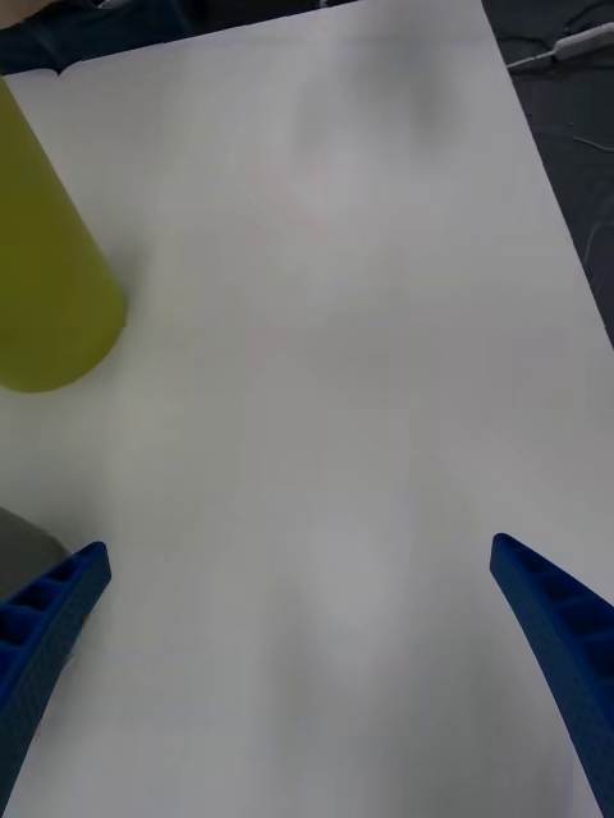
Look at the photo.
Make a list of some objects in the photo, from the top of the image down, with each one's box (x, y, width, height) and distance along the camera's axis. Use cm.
1. white power strip: [507, 22, 107, 48], 174.5 cm
2. yellow-green cup: [0, 78, 125, 313], 41.4 cm

